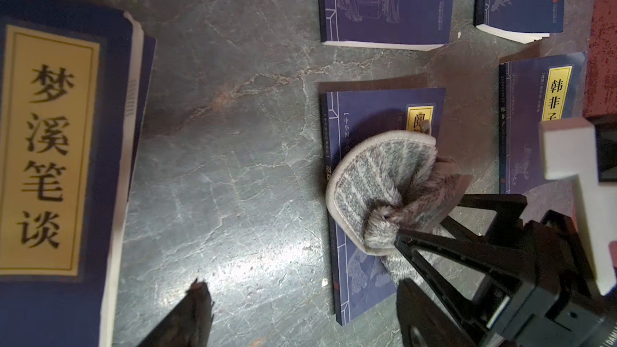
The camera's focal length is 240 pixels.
Query: Would the left arm have the shorter reach to the dark blue book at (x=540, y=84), if arms stood at the photo's left and right edges?
Result: no
Query: Which direction, right or left, do you sweep the dark blue book to get it closer to the gripper, as the camera sees it?
Result: left
